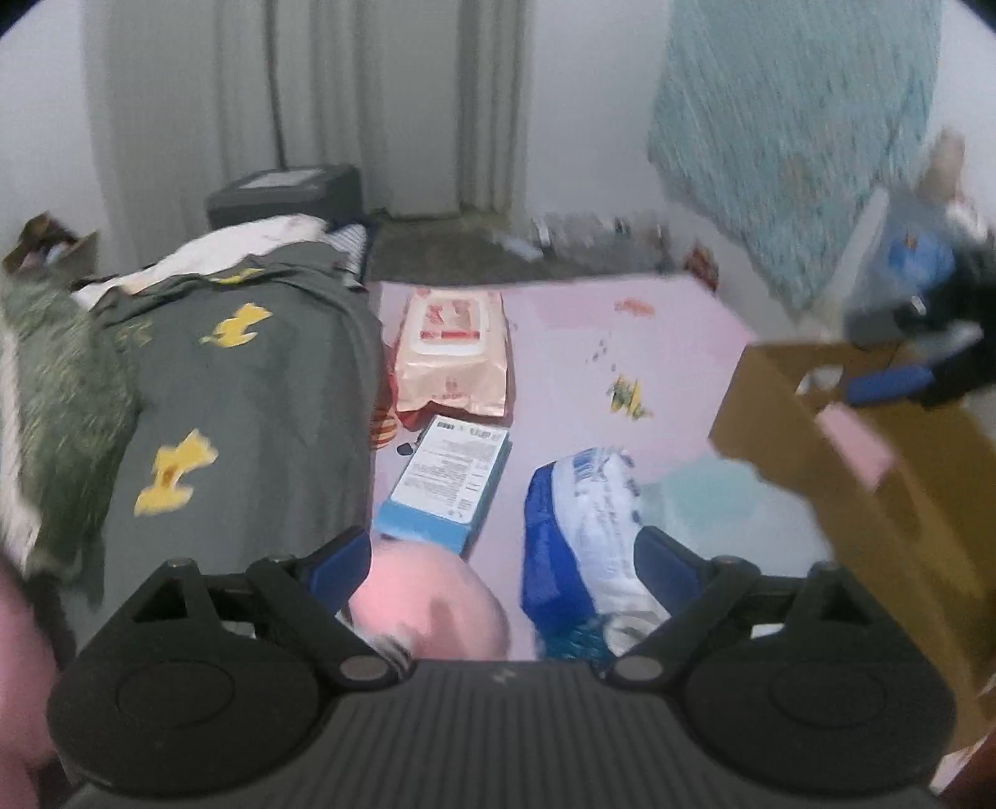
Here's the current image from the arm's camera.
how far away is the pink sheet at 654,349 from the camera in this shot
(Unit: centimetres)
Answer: 53.6 centimetres
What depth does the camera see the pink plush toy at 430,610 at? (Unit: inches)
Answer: 8.9 inches
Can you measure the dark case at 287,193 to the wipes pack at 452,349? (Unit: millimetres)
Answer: 1479 millimetres
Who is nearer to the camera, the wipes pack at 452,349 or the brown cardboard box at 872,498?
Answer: the brown cardboard box
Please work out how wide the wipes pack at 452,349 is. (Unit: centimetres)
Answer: 10.4 centimetres
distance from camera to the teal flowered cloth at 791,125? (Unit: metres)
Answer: 0.965 metres
